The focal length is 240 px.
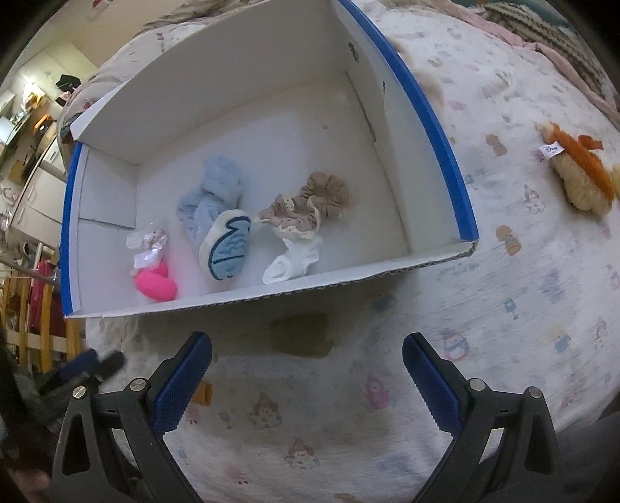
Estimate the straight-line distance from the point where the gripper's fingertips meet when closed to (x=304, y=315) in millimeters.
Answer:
62

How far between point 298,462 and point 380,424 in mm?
77

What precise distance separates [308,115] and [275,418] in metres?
0.288

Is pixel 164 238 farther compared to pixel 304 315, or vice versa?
pixel 164 238

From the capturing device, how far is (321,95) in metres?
0.207

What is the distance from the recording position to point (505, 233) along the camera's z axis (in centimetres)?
15.4

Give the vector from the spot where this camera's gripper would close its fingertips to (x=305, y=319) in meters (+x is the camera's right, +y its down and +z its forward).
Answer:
(-0.004, 0.005, 0.061)

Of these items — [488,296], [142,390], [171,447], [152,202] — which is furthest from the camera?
[152,202]

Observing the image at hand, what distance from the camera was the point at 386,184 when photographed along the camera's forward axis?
0.191m

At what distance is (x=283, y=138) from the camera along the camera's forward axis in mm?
216

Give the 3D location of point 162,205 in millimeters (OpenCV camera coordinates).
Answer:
(-186, -80, 256)

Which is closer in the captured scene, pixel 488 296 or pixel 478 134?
pixel 488 296

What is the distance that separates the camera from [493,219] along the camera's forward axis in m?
0.161

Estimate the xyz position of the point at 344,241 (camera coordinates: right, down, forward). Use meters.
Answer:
(0.030, -0.022, 0.198)

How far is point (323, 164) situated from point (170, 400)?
0.210 metres

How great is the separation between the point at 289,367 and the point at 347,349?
0.050 m

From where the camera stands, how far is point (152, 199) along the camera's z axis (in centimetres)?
26.3

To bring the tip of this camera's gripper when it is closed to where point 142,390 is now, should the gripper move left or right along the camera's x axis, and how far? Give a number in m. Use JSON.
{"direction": "left", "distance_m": 0.058}

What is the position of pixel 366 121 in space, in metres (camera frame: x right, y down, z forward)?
(0.057, -0.143, 0.195)

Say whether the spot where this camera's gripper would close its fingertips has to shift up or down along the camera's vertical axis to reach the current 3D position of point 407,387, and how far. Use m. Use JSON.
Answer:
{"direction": "down", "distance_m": 0.052}

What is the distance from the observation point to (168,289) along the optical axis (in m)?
0.226

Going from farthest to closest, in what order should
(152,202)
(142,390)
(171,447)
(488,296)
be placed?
(152,202)
(171,447)
(488,296)
(142,390)

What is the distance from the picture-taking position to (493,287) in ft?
0.490

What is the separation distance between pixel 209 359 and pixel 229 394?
0.112 metres

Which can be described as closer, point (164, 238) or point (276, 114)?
point (276, 114)

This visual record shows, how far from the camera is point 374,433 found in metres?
0.144

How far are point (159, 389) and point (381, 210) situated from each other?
0.637 ft
